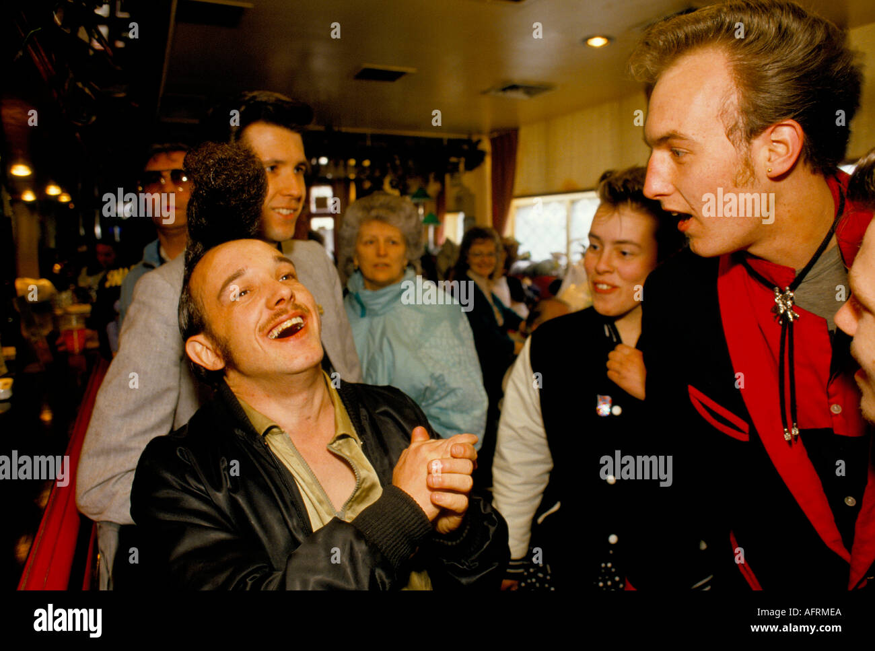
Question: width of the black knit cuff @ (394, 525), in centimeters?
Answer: Looks like 8.1 cm.

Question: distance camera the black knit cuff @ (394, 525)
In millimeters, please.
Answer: Approximately 872 mm.

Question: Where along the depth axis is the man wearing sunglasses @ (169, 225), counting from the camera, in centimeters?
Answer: About 145.3 cm.

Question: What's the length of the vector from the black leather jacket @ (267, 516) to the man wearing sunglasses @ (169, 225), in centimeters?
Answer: approx 76.4 cm

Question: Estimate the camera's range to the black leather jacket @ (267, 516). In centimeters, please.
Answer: Around 94.3 cm.

